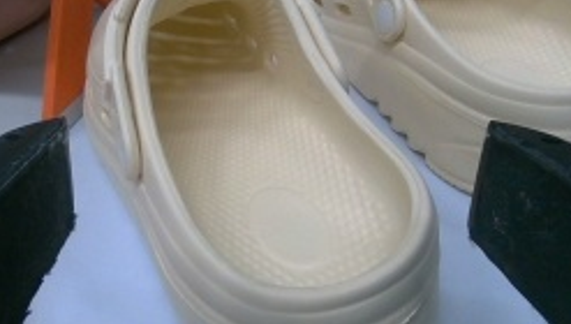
Question: Camera-to-spot at column 109, row 197 range? No need to be exact.
Answer: Approx. 9 in

Question: What's the distance to the spot at column 380, row 5 from the camera position? No need to be exact.
Answer: Approx. 9 in

Question: Distance of the spot at column 26, row 47 relative to the spot at column 109, row 197? No need to be exact.
Answer: Approx. 8 in

